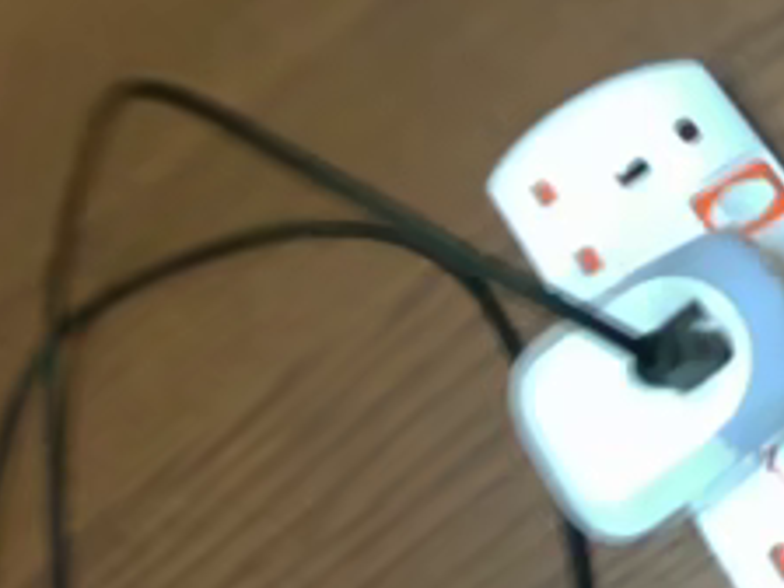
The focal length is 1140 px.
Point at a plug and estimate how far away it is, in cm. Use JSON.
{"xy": [656, 425], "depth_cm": 23.9}
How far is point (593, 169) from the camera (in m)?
0.294
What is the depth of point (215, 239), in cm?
37.7
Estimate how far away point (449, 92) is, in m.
0.348
